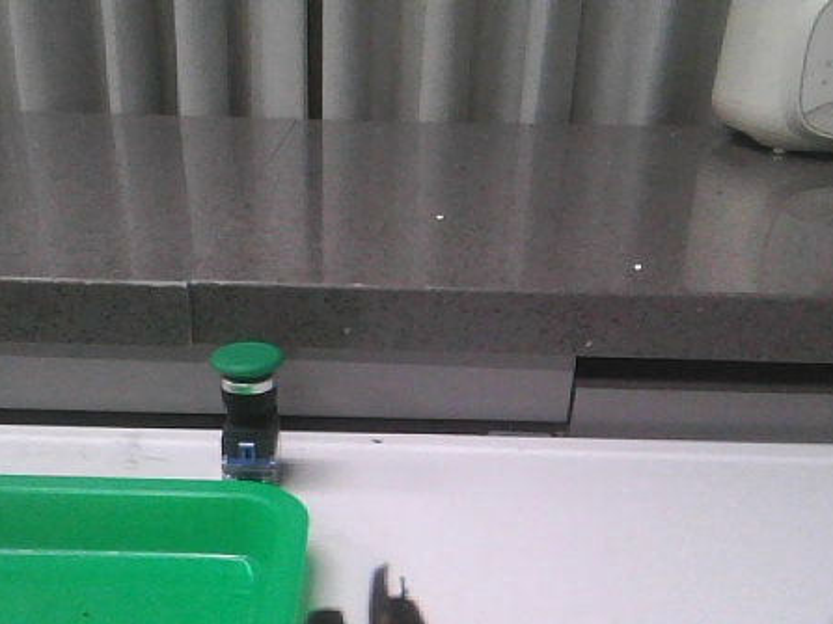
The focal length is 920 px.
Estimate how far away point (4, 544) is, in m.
0.44
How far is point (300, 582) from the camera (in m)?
0.38
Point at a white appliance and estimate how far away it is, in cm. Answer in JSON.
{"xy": [824, 75], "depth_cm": 81.9}
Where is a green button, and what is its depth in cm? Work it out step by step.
Pixel: (245, 362)
Edge pixels: (211, 362), (282, 362)
Apparent size = 282 − 211 = 71 px
Actual size ≈ 3.6 cm
Depth = focal length × actual size ÷ apparent size = 920 × 3.6 ÷ 71 = 46.6 cm
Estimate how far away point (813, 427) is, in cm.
55.4
